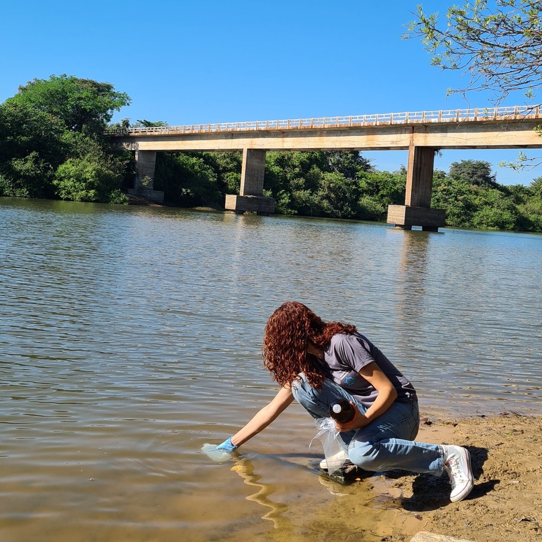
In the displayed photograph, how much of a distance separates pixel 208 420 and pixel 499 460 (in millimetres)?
2087

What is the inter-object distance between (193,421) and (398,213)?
46209mm

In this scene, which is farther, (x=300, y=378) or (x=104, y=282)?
(x=104, y=282)

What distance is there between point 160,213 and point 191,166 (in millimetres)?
27145

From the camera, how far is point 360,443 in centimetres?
363

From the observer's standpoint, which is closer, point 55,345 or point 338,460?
point 338,460

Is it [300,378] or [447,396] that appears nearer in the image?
[300,378]

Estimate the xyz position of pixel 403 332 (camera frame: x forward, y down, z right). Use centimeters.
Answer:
(860, 87, 186)

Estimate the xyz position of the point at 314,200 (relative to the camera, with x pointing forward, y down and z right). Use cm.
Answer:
(7444, -853, 531)

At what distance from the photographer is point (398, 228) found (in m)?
50.6

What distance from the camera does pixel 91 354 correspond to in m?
6.15

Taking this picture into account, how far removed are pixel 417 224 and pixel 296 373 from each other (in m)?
47.4

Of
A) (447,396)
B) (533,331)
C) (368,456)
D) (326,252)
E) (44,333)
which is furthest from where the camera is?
(326,252)

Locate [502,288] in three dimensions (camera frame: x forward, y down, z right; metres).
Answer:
(14.79, 0.42, 5.59)

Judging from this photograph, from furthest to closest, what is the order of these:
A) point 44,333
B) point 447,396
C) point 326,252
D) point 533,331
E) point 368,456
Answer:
point 326,252, point 533,331, point 44,333, point 447,396, point 368,456

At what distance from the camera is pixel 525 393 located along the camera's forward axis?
6.03 meters

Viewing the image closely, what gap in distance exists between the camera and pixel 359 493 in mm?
3766

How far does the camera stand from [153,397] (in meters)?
5.04

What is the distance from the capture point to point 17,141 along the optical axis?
55.7m

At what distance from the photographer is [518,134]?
3934 centimetres

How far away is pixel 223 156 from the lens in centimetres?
7544

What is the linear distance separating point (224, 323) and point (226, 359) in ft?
5.96

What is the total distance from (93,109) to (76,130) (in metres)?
3.05
